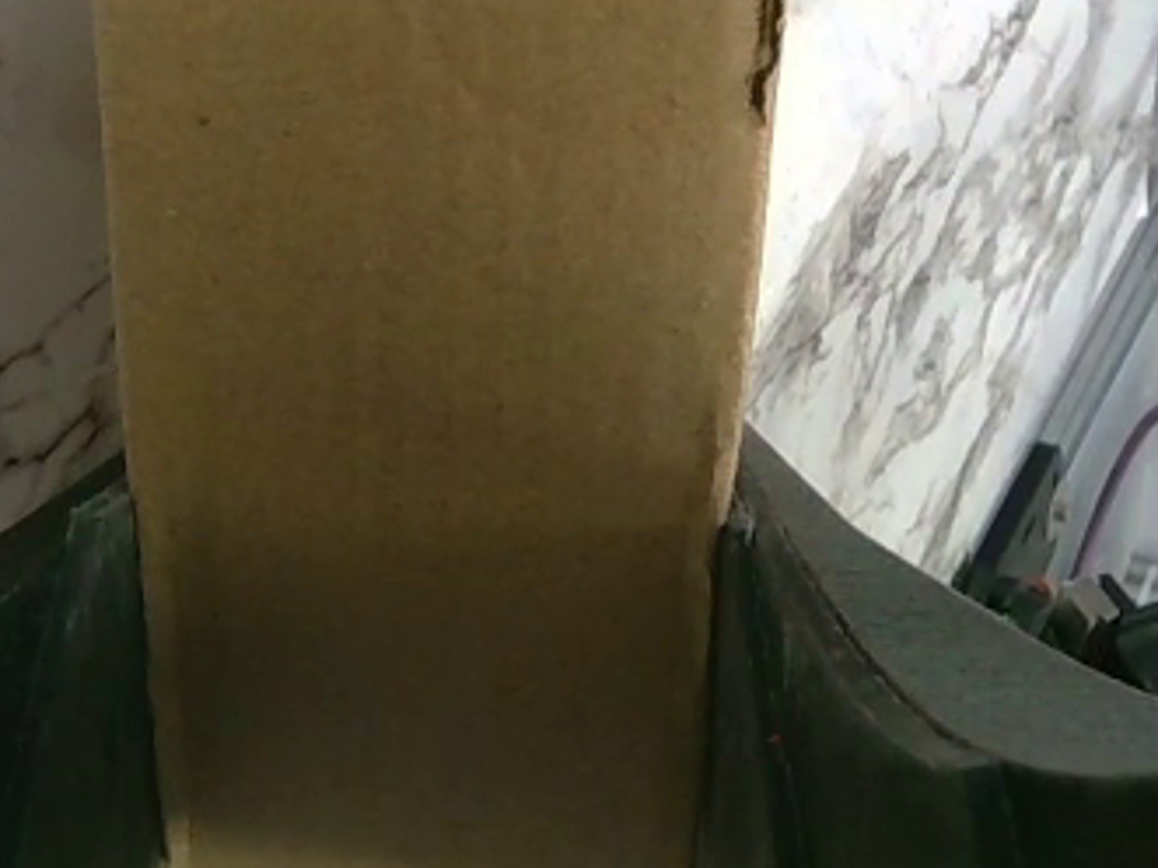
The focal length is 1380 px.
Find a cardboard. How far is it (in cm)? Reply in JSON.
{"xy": [442, 29], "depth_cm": 9.9}
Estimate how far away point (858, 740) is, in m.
0.076
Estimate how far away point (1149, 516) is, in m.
0.839
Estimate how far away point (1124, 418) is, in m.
0.727
